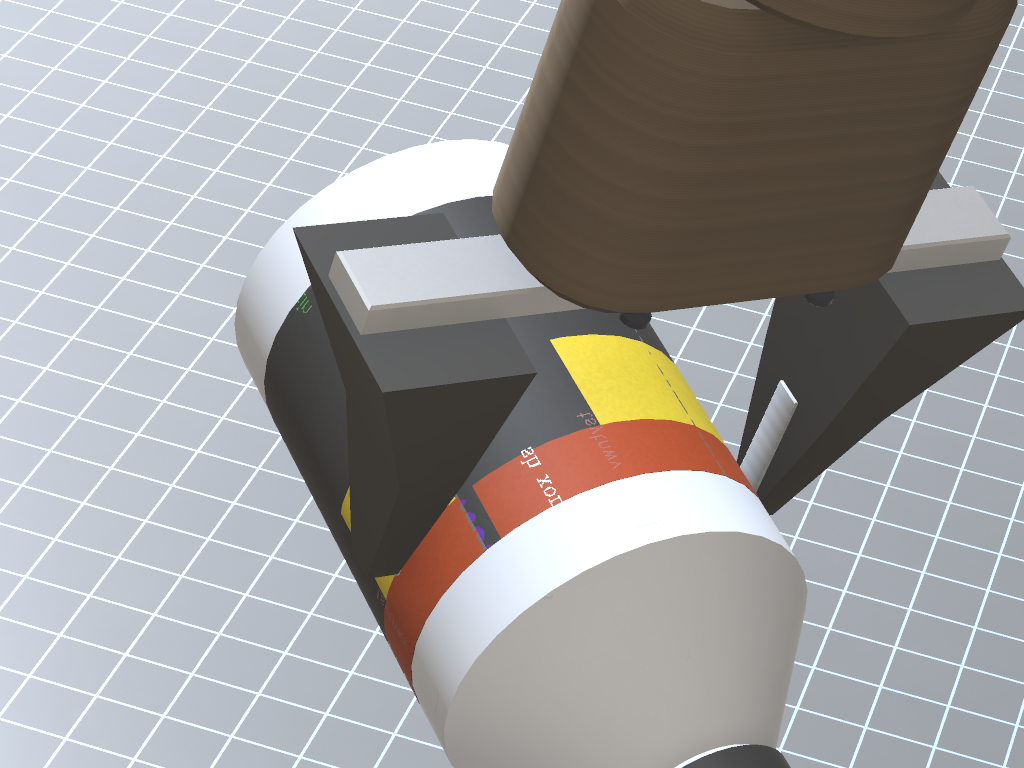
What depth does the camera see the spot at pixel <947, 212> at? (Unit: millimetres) 533 mm
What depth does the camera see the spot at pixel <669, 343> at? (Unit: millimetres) 1092 mm
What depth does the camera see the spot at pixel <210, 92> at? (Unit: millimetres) 1203 mm
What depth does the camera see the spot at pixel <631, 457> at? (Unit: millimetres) 528 mm
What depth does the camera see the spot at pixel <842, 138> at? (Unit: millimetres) 475 mm
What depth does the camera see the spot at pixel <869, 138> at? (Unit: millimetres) 478 mm
